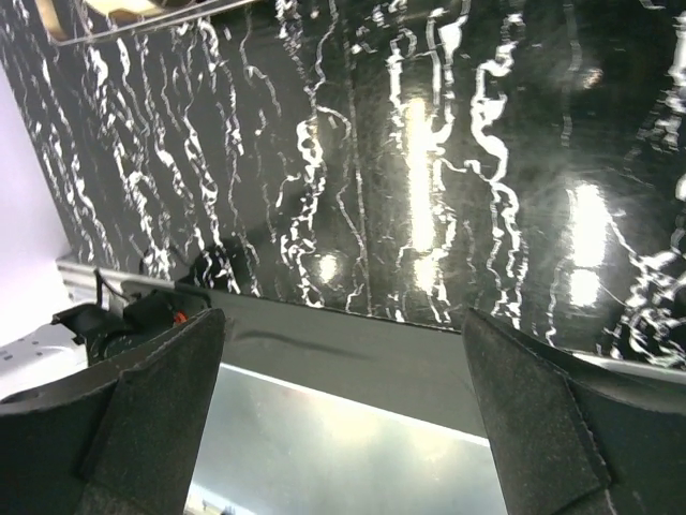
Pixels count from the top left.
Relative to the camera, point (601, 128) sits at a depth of 28.6cm.
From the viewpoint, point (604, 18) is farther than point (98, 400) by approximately 18.9cm.
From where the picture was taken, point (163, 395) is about 10.0cm away.
